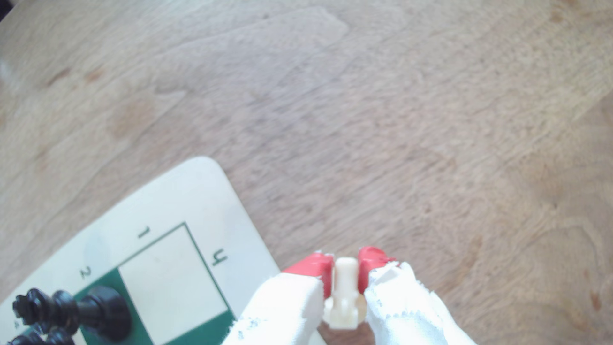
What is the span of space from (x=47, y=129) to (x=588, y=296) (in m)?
0.284

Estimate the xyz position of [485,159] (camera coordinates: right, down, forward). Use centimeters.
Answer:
(6.6, -0.8, 14.7)

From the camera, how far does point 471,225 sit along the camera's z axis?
0.457 feet

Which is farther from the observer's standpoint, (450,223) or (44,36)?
(44,36)

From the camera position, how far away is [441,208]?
14.2 cm

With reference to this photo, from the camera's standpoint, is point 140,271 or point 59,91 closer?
point 140,271

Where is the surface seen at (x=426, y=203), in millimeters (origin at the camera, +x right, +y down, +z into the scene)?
(39, 8, 143)

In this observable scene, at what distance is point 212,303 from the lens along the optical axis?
5.31 inches

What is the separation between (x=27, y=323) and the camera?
3.10 inches

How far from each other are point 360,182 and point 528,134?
7.8 cm

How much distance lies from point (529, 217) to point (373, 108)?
0.258ft

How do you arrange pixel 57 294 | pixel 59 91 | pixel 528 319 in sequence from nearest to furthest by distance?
pixel 57 294, pixel 528 319, pixel 59 91

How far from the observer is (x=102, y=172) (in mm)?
155

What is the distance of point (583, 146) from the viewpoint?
14.6cm

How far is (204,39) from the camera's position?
173 millimetres

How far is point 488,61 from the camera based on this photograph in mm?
161

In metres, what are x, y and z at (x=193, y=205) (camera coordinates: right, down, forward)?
(-0.050, 0.010, 0.147)

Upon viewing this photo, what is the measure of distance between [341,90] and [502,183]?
77 millimetres

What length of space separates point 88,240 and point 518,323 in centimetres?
18.3

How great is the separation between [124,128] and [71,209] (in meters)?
0.048

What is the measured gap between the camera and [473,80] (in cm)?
15.9

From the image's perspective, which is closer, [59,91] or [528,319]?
[528,319]

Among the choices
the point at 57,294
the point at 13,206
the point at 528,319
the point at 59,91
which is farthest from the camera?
the point at 59,91
